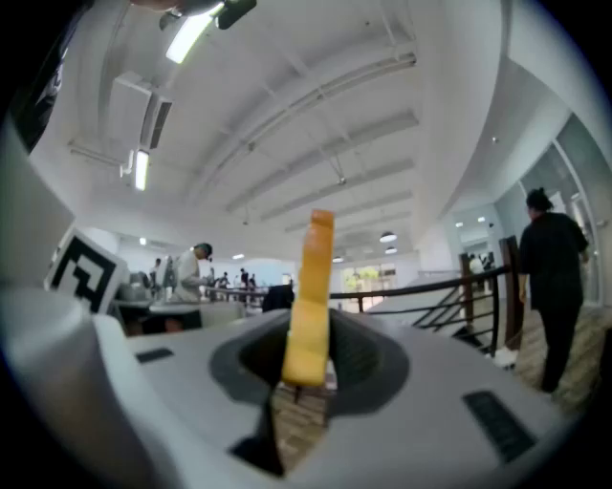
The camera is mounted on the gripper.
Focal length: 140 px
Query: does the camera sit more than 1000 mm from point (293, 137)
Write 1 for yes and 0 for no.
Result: 1
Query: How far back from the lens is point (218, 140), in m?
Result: 2.011 m
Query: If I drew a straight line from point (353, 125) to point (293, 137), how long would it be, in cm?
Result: 110.4 cm
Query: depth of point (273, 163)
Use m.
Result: 2.922 m
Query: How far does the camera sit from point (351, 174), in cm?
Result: 348.6 cm
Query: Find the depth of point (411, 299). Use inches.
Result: 83.9 in
